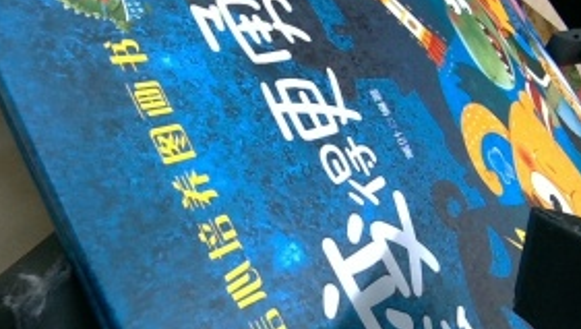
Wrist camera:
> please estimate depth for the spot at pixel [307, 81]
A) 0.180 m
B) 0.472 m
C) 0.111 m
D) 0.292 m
C)
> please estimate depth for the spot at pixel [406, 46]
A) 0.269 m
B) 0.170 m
B)
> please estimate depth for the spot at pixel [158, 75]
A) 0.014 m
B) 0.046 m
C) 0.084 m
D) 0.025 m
C)
